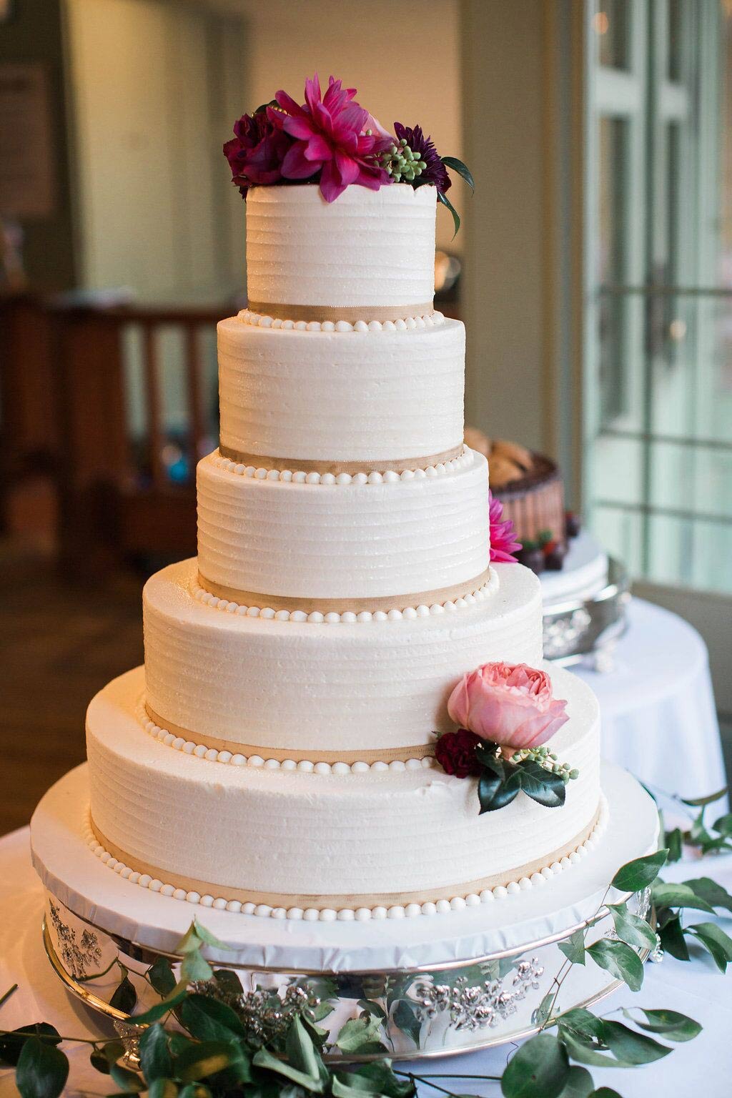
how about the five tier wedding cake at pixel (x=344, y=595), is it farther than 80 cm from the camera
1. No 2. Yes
2
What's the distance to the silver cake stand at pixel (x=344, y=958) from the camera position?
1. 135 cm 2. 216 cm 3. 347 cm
1
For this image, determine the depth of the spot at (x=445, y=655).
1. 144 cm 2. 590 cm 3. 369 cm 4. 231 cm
1
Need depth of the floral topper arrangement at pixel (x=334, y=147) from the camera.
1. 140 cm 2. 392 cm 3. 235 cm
1
